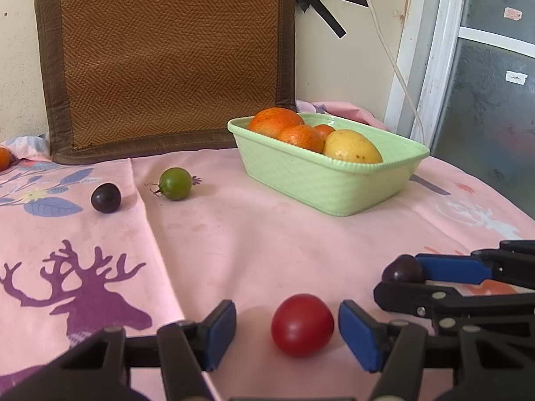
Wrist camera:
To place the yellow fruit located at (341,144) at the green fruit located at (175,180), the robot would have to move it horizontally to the left in the image.
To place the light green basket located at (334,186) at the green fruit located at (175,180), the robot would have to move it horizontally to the left in the image.
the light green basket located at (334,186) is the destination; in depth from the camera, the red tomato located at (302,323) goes farther
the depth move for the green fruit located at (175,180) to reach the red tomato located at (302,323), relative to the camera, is closer
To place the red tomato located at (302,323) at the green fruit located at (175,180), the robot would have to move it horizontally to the left in the image.
